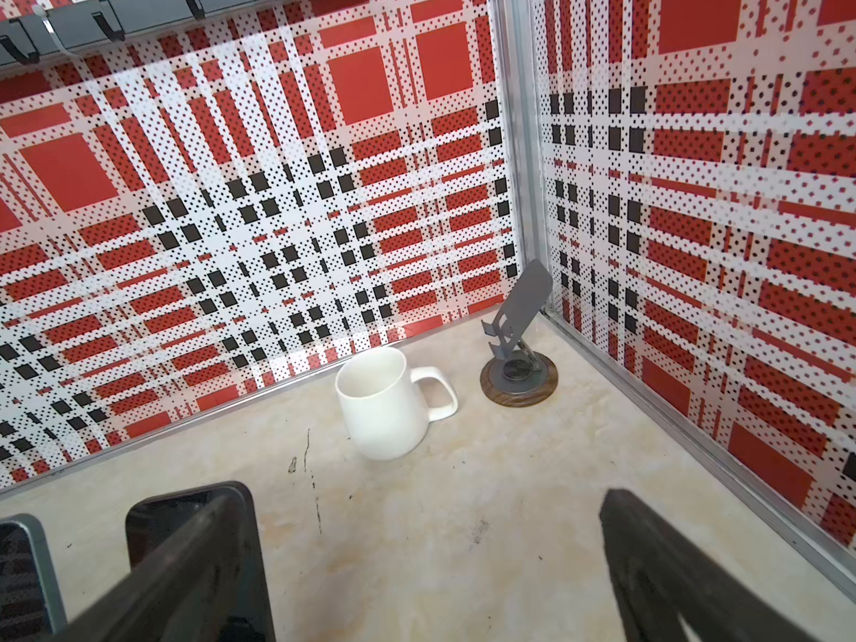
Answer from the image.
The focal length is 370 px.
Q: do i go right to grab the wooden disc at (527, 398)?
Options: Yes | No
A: Yes
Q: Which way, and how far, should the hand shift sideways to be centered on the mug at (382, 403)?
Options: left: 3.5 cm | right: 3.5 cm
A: left: 3.5 cm
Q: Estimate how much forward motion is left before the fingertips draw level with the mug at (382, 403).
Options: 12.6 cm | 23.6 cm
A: 23.6 cm
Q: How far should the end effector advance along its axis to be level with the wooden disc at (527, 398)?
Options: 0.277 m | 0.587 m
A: 0.277 m
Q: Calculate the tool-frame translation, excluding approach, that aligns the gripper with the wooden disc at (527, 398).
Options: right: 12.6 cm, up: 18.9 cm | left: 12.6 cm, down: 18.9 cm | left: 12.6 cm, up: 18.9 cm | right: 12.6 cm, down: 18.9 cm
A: right: 12.6 cm, down: 18.9 cm
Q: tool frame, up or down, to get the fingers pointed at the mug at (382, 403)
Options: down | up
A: down
